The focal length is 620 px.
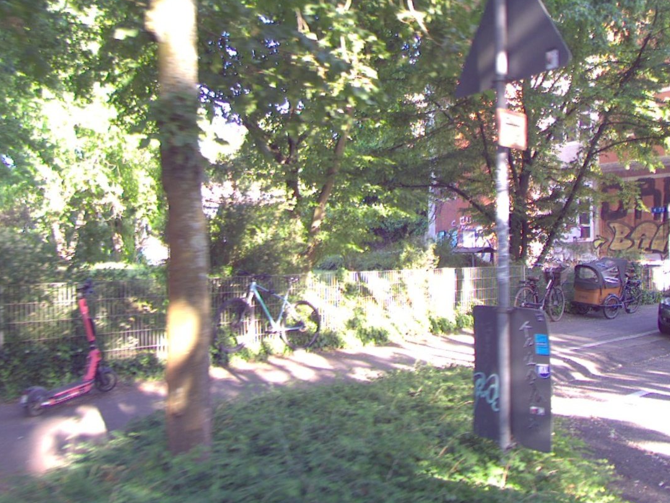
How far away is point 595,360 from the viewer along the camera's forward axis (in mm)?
9000

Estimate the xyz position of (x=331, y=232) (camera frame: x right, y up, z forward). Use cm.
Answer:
(-9, 34, 1176)

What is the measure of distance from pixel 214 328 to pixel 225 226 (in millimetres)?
1544

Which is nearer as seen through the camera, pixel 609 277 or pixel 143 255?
pixel 143 255

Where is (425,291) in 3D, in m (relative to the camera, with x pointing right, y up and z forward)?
(1.68, -0.71, 11.60)

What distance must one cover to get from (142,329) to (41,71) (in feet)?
19.3

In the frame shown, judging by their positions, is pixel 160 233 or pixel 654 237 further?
pixel 654 237

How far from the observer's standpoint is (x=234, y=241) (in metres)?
9.41

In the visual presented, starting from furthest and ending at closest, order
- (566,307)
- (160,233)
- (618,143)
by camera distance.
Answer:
(618,143) > (566,307) > (160,233)

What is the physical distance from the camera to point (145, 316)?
8.57 meters

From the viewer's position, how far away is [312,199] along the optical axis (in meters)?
12.1

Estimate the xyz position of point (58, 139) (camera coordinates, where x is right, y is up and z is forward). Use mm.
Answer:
(-12593, 4903, 27421)

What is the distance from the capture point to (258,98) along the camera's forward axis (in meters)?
4.03

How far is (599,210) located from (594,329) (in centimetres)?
840

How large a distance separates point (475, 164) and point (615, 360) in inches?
366

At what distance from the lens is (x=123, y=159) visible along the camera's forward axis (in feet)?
109

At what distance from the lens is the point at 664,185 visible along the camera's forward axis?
20536 mm

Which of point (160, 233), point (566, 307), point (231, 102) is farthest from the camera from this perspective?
point (566, 307)

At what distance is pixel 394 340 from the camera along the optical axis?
399 inches

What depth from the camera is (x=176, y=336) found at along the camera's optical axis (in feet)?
30.3

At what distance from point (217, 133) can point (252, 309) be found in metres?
5.47

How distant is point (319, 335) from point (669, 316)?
6.34 meters

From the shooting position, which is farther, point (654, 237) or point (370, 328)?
point (654, 237)
